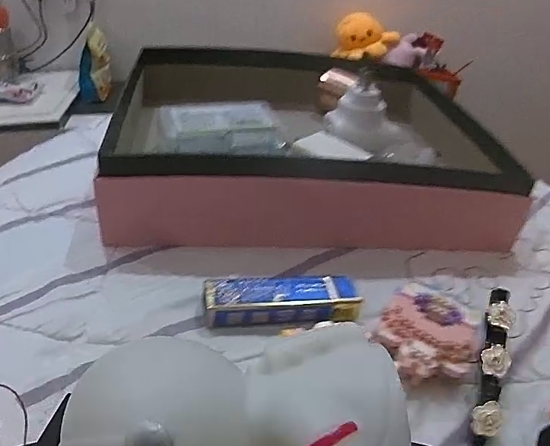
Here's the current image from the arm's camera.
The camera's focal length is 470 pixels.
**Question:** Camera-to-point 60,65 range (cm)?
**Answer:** Approx. 129 centimeters.

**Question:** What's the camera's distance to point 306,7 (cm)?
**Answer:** Approx. 130 centimeters.

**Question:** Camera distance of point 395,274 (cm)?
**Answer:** Approx. 26 centimeters.

